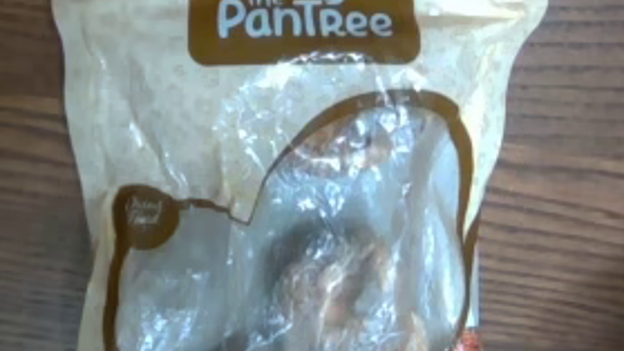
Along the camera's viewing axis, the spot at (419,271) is 24.5 cm out.
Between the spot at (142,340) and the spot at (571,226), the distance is 15.4 cm.
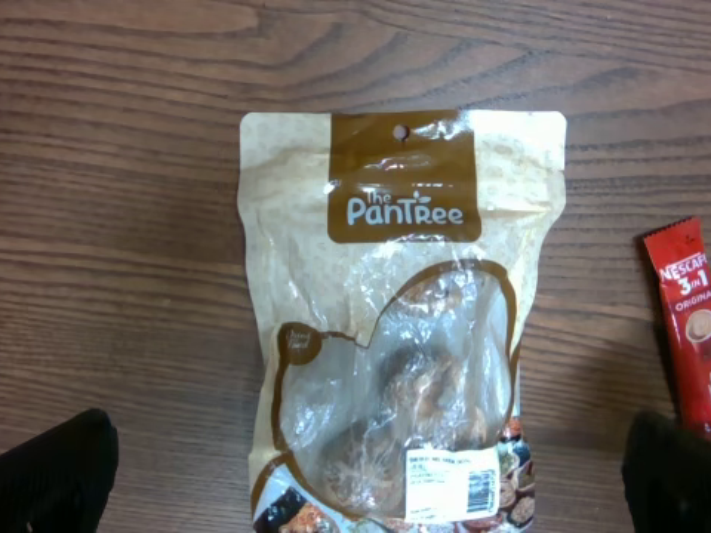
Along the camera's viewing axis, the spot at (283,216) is 22.3 cm out.
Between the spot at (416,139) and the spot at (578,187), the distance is 8.7 cm.
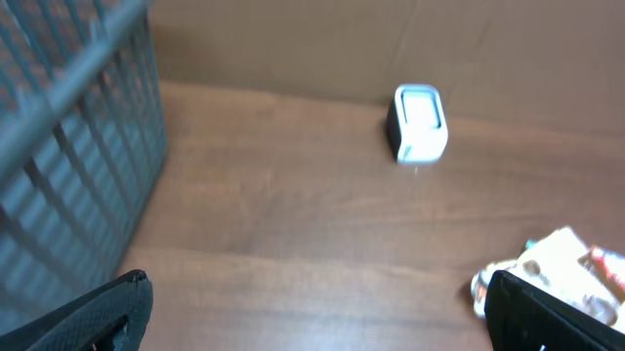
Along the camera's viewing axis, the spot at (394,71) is 63.6 cm out.
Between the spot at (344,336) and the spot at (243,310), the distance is 13.0 cm.
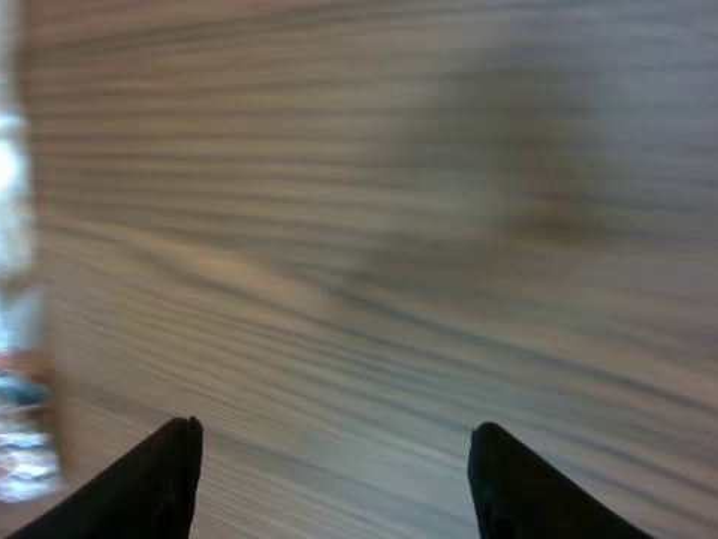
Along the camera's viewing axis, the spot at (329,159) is 14.9 cm out.
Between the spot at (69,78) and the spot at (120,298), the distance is 8.4 cm.
